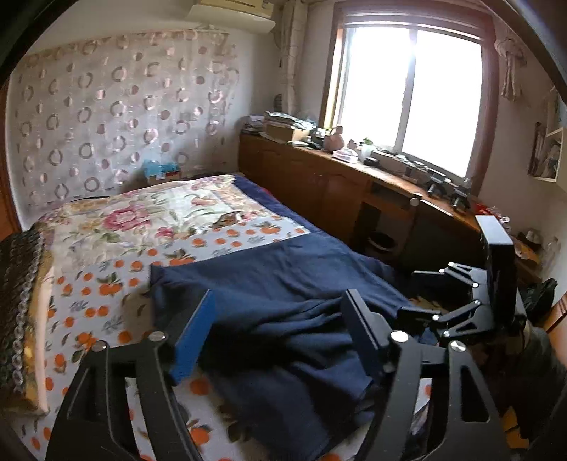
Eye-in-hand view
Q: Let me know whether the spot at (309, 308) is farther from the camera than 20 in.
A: No.
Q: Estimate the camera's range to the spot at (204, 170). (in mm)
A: The depth is 2032 mm.
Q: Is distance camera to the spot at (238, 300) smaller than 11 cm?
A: No.
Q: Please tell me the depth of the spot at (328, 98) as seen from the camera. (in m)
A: The depth is 1.647 m.
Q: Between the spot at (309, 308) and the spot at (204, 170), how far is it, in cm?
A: Estimated: 207.0 cm.
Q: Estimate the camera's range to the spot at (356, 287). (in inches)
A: Somewhere near 13.3 in.
